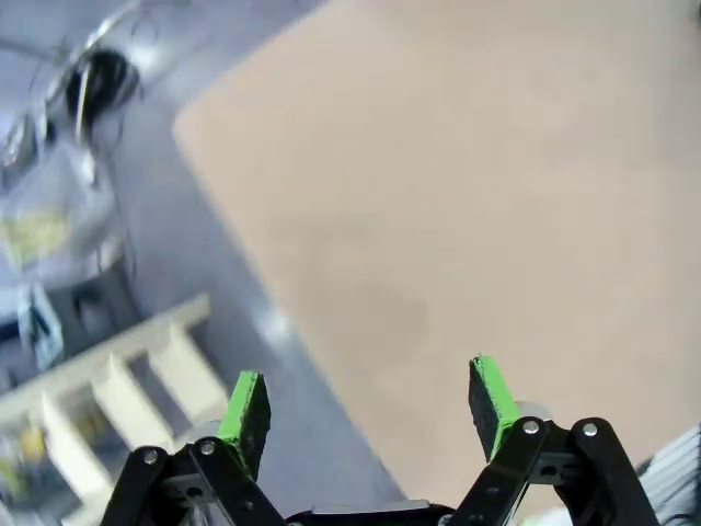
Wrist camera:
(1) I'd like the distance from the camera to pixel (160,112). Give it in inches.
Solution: 53.2 in.
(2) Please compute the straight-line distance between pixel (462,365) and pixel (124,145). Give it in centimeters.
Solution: 159.9 cm.
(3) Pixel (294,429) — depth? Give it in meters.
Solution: 1.408 m.
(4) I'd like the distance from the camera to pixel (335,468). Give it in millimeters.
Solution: 1402 mm.
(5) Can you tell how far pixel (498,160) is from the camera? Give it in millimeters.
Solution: 316 mm.
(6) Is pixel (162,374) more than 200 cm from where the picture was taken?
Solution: No.
